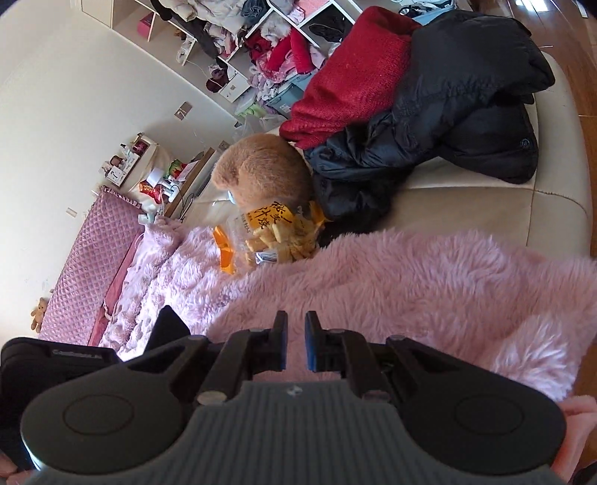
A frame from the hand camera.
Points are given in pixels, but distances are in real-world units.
Please compute the straight-line distance between the point at x=419, y=149 and the point at x=149, y=96. Tell me briefly.
About 2546 mm.
Which sits in front relative to the camera, the point at x=173, y=149 or the point at x=300, y=465? Answer in a sentence.
The point at x=300, y=465 is the nearer one.
For my depth test, please say which of the point at x=108, y=190 and the point at x=384, y=202 is the farther object. Answer in a sentence.
The point at x=108, y=190, it's more distant.
How far does the point at x=488, y=134 lie from the point of view of this shot? Answer in a sentence.
The depth is 183 mm.
Is the distance from the camera to the point at x=149, y=96 greater than the distance to the point at x=419, y=149?
Yes
Now find how far the point at x=108, y=190 is from the point at x=300, y=465. Tell me briefly.
About 2237 mm, straight-line.
